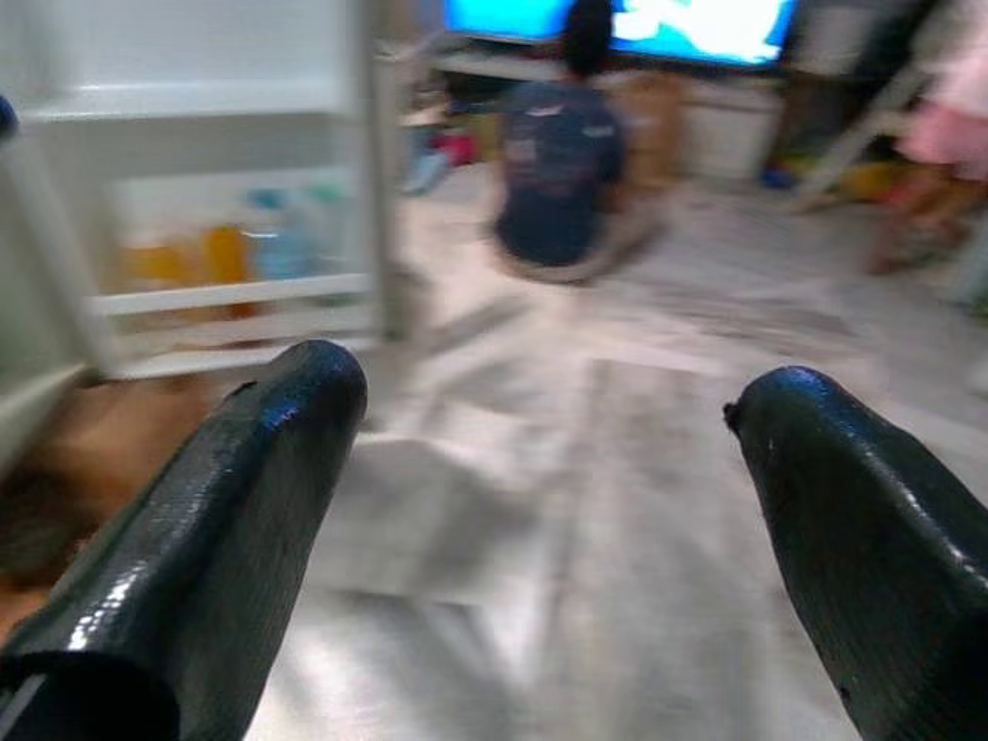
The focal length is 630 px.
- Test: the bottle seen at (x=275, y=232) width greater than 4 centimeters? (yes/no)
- yes
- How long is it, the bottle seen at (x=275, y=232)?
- Roughly 12.8 centimeters at its longest.
